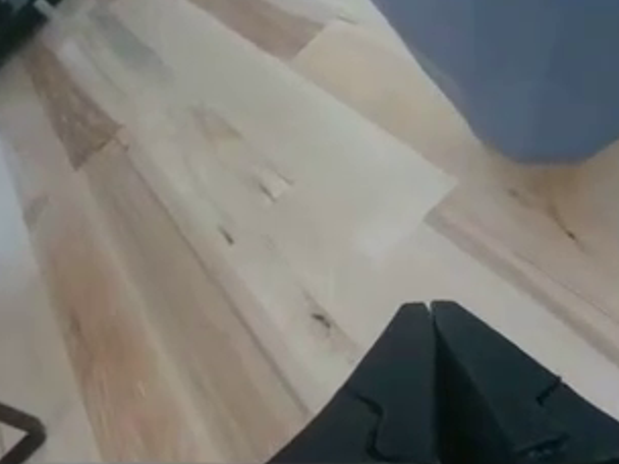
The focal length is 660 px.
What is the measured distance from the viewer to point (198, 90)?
392 mm

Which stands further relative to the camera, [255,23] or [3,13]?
[3,13]

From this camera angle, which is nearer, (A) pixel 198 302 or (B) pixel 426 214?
(B) pixel 426 214

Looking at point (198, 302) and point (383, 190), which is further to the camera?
point (198, 302)

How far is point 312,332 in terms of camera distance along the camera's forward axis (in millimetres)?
244

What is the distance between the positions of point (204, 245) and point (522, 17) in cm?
18.5

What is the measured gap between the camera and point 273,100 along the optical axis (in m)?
0.34

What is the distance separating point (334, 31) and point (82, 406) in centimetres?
22.0

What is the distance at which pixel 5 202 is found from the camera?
0.45 m

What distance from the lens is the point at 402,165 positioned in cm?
26.4

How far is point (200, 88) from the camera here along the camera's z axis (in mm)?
392

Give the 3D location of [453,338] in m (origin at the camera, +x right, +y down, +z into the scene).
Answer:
(0.019, 0.014, 0.088)

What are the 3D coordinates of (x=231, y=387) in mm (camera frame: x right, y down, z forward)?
(-29, 58, 252)

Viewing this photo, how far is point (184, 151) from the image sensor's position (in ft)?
1.19

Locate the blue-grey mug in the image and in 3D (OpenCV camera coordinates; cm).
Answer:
[550, 23], at (6.5, -5.6, 17.2)

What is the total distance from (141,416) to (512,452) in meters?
0.23

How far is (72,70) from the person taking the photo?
0.52m

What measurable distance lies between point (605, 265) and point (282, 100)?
195mm
